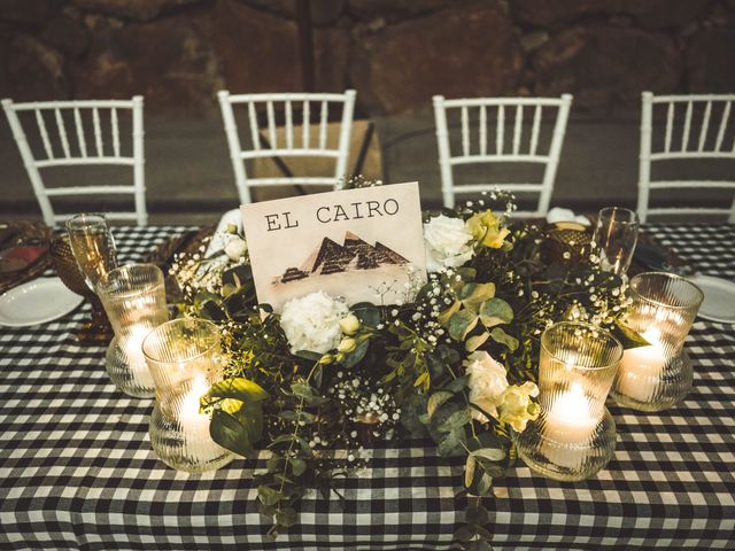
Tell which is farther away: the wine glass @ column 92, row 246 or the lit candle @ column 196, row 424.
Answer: wine glass
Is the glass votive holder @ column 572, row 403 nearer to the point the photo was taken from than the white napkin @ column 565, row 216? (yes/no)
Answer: yes
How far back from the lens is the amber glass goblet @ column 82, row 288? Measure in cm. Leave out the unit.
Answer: 116.8
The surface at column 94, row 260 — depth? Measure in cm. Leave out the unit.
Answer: 112.6
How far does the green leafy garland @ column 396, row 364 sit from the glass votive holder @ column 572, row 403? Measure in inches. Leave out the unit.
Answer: 7.8
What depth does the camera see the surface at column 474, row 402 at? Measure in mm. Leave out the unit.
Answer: 917
